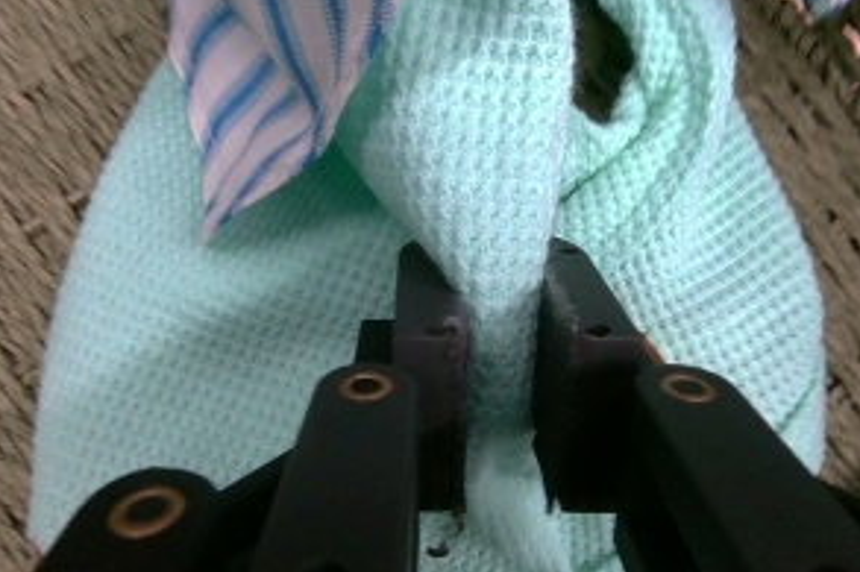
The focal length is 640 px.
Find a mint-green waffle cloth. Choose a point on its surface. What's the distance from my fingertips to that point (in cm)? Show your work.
Where the fingertips would meet: at (485, 288), depth ≈ 11.4 cm
Mint-green waffle cloth: at (203, 330), depth ≈ 9.9 cm
Forward = object depth − fingertip depth = 9.9 − 11.4 = -1.5 cm
Right of the fingertips ≈ -4.5 cm
Down from the fingertips ≈ 0.6 cm
Total distance = √(forward² + right² + down²) = √((-1.5)² + (-4.5)² + 0.6²) = 4.8 cm
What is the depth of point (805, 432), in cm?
10.1
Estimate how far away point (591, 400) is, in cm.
7.6
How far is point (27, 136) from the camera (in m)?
0.130
